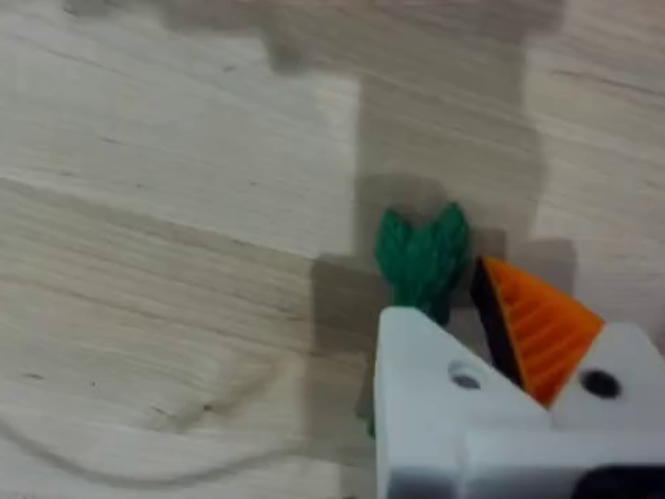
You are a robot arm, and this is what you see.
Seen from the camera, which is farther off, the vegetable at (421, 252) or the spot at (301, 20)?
vegetable at (421, 252)
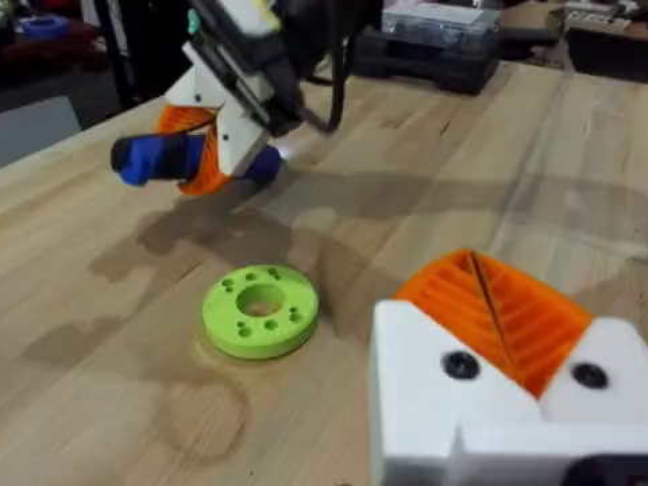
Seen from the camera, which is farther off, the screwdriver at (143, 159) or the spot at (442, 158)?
spot at (442, 158)
